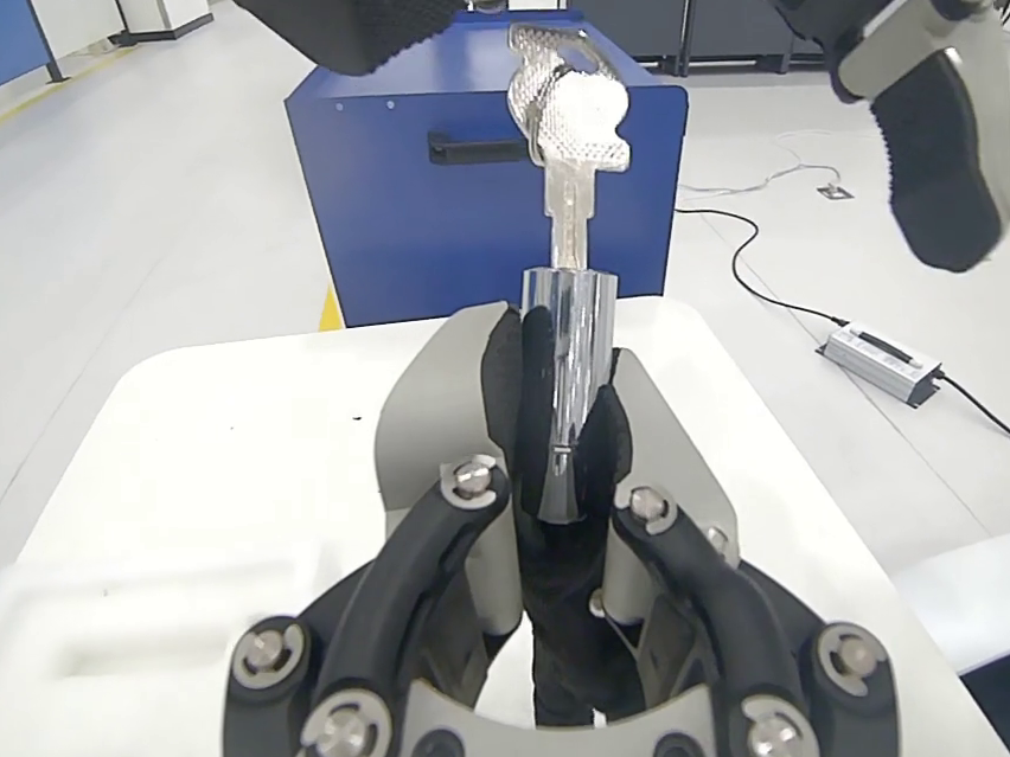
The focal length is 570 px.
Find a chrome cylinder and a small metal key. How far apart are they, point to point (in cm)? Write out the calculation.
Chrome cylinder: pixel (571, 305), depth ≈ 10.9 cm
Small metal key: pixel (566, 109), depth ≈ 12.1 cm
Difference across the image ≈ 4.3 cm
Depth difference = 12.1 - 10.9 = 1.2 cm
Distance = √(difference across the image² + depth difference²) = √(4.3² + 1.2²) = 4.5 cm
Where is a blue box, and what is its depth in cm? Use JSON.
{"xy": [423, 183], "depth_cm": 59.9}
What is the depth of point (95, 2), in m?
4.47
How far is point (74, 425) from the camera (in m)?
1.30
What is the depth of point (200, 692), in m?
0.29
